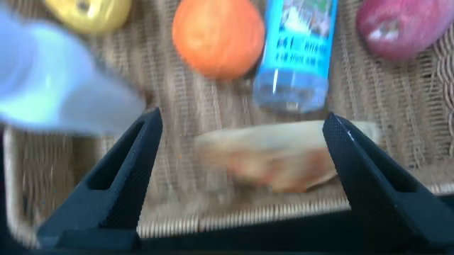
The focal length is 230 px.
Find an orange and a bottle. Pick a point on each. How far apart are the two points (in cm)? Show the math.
Orange: pixel (218, 29), depth ≈ 16.4 cm
Bottle: pixel (291, 81), depth ≈ 18.0 cm
Difference in the image plane ≈ 6.6 cm
Depth difference = 18.0 − 16.4 = 1.6 cm
Total distance = √(difference in the image plane² + depth difference²) = √(6.6² + 1.6²) = 6.8 cm
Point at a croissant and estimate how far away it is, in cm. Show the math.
Location: (295, 155)
Edges: (262, 125), (268, 185)
Span in pixels = √((268 − 262)² + (185 − 125)²) = 60 px
Actual span ≈ 5.5 cm
Distance from the camera = focal length × actual span ÷ span in pixels = 230 × 5.5 ÷ 60 = 21.1 cm
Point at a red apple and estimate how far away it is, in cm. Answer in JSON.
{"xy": [401, 25], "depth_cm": 19.3}
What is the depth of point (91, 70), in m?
0.13
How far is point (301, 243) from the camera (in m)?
0.23
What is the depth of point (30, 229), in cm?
16.4
